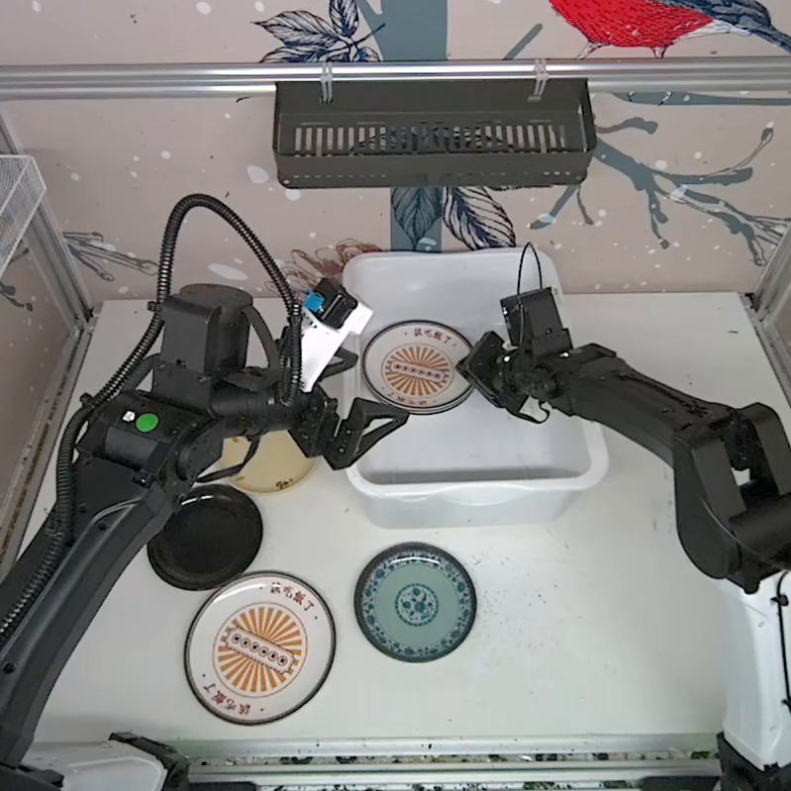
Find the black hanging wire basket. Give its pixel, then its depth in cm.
(327, 134), 95.5 cm
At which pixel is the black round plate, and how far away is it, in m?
(213, 539), 0.937 m
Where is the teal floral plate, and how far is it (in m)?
(416, 602), 0.900 m
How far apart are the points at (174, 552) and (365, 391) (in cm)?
35.4
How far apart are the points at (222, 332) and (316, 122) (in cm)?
50.6
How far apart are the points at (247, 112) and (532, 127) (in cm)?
39.5
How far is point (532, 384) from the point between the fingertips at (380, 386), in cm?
20.0
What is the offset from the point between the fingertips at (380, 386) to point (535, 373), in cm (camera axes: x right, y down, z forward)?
17.2, -1.2, 10.1
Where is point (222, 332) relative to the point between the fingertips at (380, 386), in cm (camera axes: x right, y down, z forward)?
-12.0, -4.6, -15.4
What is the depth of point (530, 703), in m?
0.829
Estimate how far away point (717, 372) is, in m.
1.141
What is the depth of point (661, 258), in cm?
121.7
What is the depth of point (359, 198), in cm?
112.7
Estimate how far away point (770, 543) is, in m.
0.587
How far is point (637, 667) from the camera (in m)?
0.860
